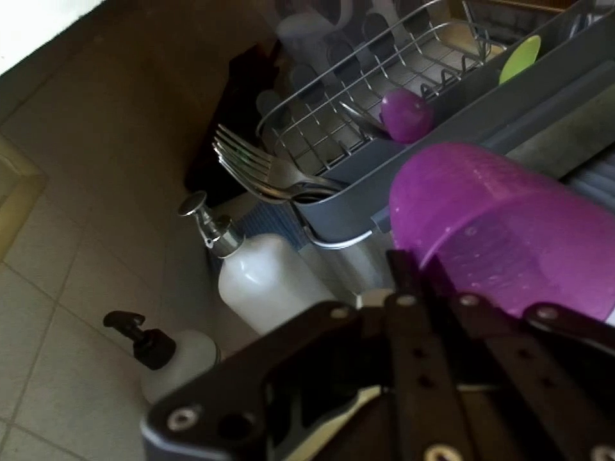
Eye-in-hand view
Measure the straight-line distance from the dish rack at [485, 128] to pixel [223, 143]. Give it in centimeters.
19.7 centimeters
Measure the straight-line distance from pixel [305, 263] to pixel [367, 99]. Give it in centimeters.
34.6 centimeters
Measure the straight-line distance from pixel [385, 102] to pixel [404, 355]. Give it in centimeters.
25.2 centimeters
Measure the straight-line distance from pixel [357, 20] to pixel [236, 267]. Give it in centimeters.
49.8 centimeters
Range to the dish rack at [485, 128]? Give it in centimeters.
35.0 centimeters
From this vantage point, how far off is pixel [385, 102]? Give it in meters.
0.319 meters
